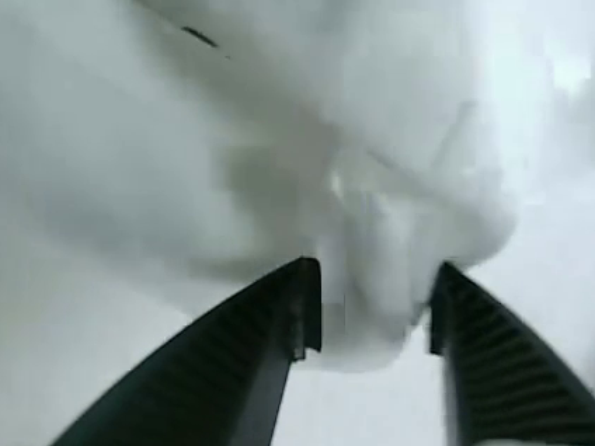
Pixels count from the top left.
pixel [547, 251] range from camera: 16.8 cm
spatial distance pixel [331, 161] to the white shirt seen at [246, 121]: 2.3 cm
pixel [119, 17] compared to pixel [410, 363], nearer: Pixel [119, 17]
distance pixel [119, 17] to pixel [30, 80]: 2.6 cm
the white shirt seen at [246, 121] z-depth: 15.6 cm
